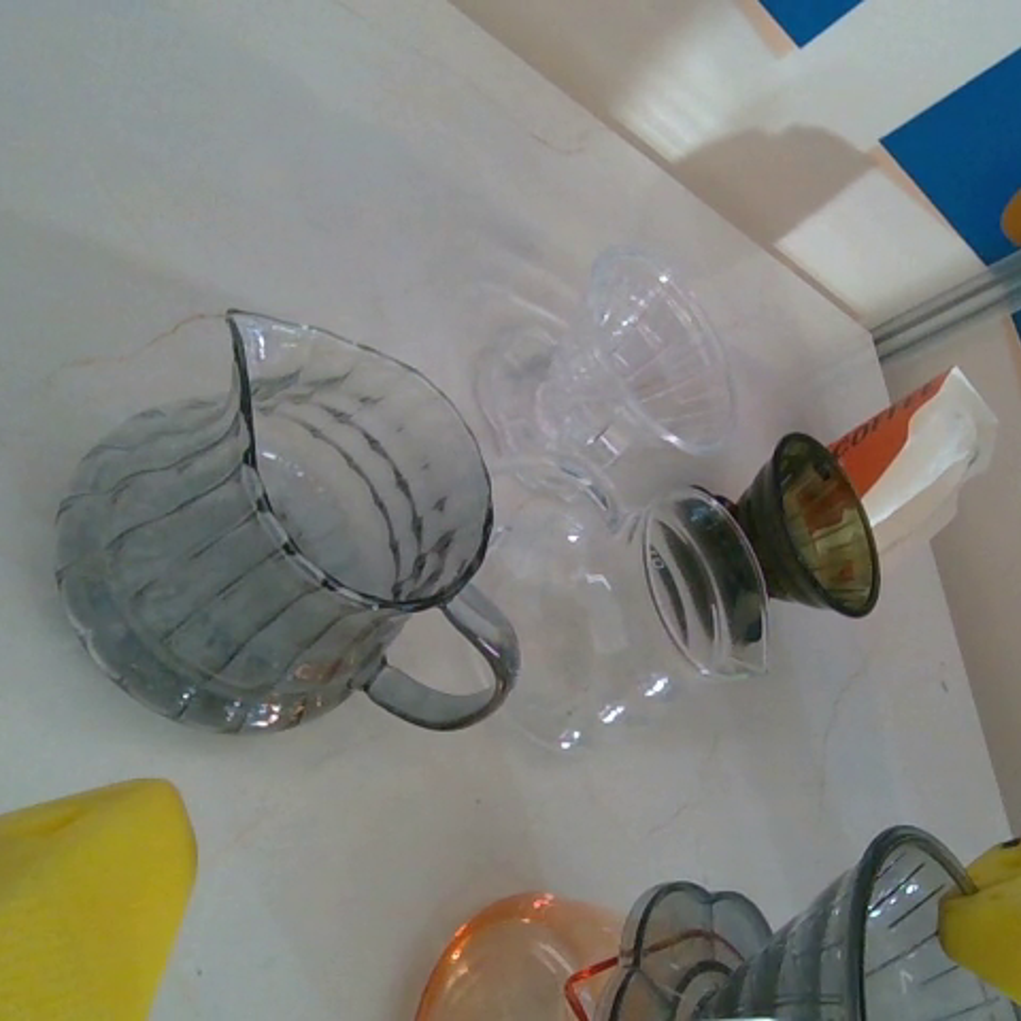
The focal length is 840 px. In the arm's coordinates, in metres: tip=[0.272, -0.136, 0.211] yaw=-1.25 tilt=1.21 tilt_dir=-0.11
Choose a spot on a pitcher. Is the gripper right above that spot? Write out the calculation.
Pitcher: at (275, 534)
Where the gripper would land: (29, 943)
Error right in the image ~ -0.001 m
Error up in the image ~ 0.080 m
Image right, in the arm's axes = (cos(yaw), sin(yaw)) = (cos(-1.25), sin(-1.25)) = (0.315, -0.949)
Image up, in the arm's axes = (-sin(yaw), cos(yaw)) = (0.949, 0.315)
Move = error right * image right + error up * image up = -0.001 * (0.315, -0.949) + 0.080 * (0.949, 0.315) = (0.076, 0.026) m
Target = tip + move = (0.272, -0.136) + (0.076, 0.026) = (0.348, -0.110) m
Length of the move = sqrt(0.076**2 + 0.026**2) = 0.080 m
Lined up (within 0.02 m)? 0.080 >= 0.02, so no
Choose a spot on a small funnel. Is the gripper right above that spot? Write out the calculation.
Small funnel: at (815, 522)
Where the gripper would land: (29, 943)
Error right in the image ~ 0.321 m
Error up in the image ~ 0.237 m
Image right, in the arm's axes = (cos(yaw), sin(yaw)) = (cos(-1.25), sin(-1.25)) = (0.315, -0.949)
Image up, in the arm's axes = (-sin(yaw), cos(yaw)) = (0.949, 0.315)
Move = error right * image right + error up * image up = 0.321 * (0.315, -0.949) + 0.237 * (0.949, 0.315) = (0.326, -0.230) m
Target = tip + move = (0.272, -0.136) + (0.326, -0.230) = (0.598, -0.366) m
Length of the move = sqrt(0.326**2 + (-0.230)**2) = 0.399 m
Lined up (within 0.02 m)? 0.399 >= 0.02, so no
